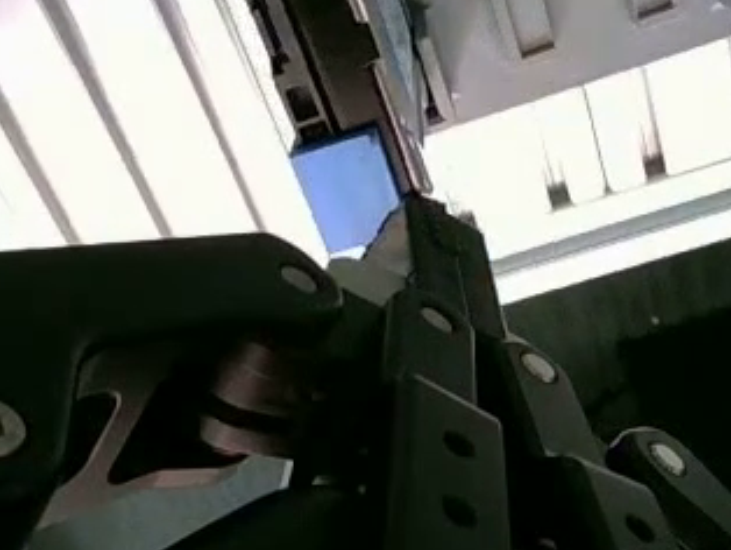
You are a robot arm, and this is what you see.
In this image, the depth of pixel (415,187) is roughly 8.4in.
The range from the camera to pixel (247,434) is 4.3in.
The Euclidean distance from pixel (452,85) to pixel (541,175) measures 2.2in.
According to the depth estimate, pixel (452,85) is 13.9in from the camera.
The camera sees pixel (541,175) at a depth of 14.9in.
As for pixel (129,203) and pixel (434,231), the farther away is pixel (129,203).
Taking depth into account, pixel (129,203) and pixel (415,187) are 8.1in apart.
